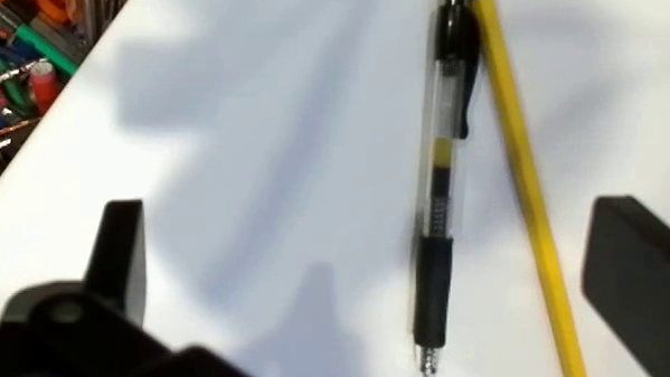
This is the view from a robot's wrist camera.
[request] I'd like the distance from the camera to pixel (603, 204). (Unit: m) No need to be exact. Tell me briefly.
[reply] It's roughly 0.16 m from the lens.
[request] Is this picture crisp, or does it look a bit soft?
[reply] It looks somewhat soft and blurry, with little fine detail.
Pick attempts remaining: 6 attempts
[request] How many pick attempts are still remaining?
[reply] There are 6 attempts remaining.
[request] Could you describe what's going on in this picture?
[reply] A clear pen with a black grip and a long yellow stick that looks like a pencil lie close together on a white surface. Dark gripper parts poke in at the lower left and right, and their shadows appear to fall across the surface. A jumble of colorful items fills the top left corner.
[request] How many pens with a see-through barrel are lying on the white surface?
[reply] Just one
